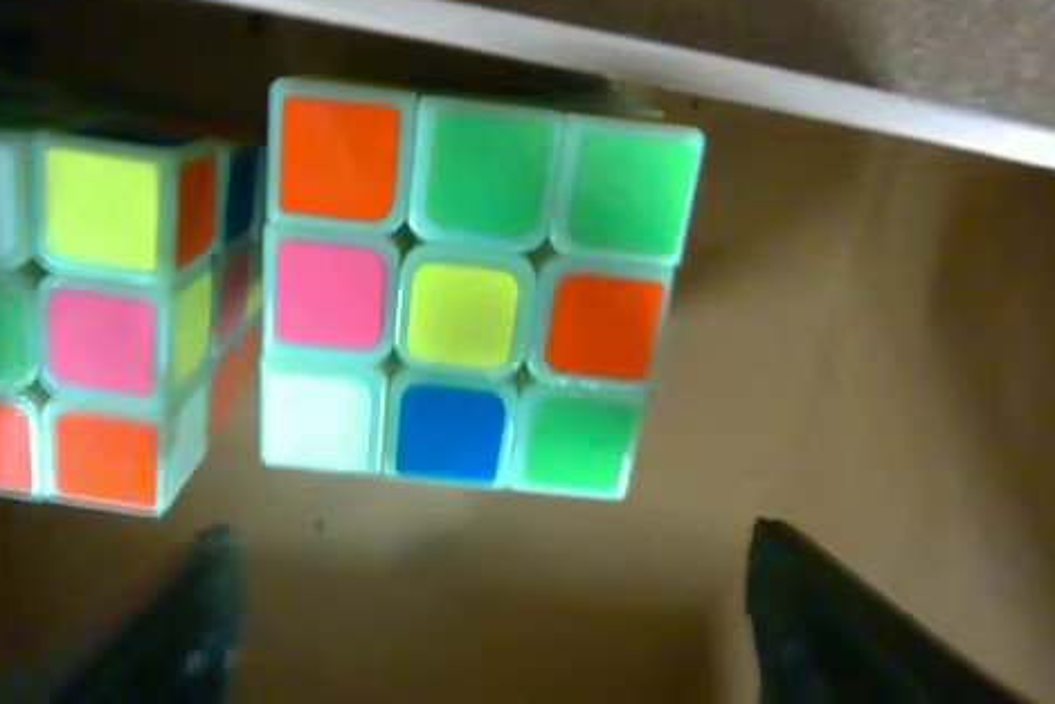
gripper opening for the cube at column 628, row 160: 0.018 m
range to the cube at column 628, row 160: 0.096 m
